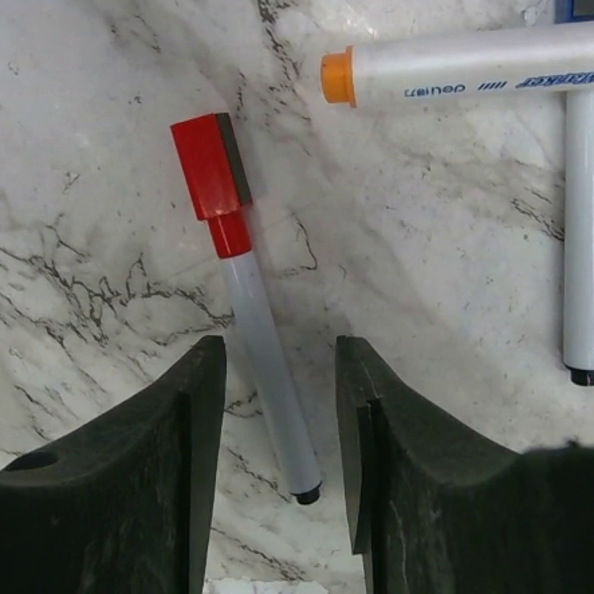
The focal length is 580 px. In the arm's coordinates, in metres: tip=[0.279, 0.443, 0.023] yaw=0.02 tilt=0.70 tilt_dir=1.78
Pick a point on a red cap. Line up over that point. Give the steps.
Red cap: pixel (203, 134)
Spot straight below the gripper: (284, 343)
Error right in the picture ≈ -0.016 m
Error up in the picture ≈ 0.052 m
Picture right, in the arm's axes = (cos(yaw), sin(yaw)) = (cos(0.02), sin(0.02)) = (1.000, 0.020)
Picture up, in the arm's axes = (-sin(yaw), cos(yaw)) = (-0.020, 1.000)
Move = error right * picture right + error up * picture up = -0.016 * (1.000, 0.020) + 0.052 * (-0.020, 1.000) = (-0.017, 0.052) m
Target = tip + move = (0.279, 0.443) + (-0.017, 0.052) = (0.262, 0.495) m
Distance to move = sqrt((-0.017)^2 + 0.052^2) = 0.055 m
Lined up to begin with (within 0.02 m)? 0.055 >= 0.02, so no
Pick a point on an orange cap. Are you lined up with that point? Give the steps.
Orange cap: pixel (338, 61)
Spot straight below the gripper: (284, 343)
Error right in the picture ≈ 0.016 m
Error up in the picture ≈ 0.067 m
Picture right, in the arm's axes = (cos(yaw), sin(yaw)) = (cos(0.02), sin(0.02)) = (1.000, 0.020)
Picture up, in the arm's axes = (-sin(yaw), cos(yaw)) = (-0.020, 1.000)
Move = error right * picture right + error up * picture up = 0.016 * (1.000, 0.020) + 0.067 * (-0.020, 1.000) = (0.015, 0.067) m
Target = tip + move = (0.279, 0.443) + (0.015, 0.067) = (0.294, 0.510) m
Distance to move = sqrt(0.015^2 + 0.067^2) = 0.069 m
Lined up (within 0.02 m)? 0.069 >= 0.02, so no
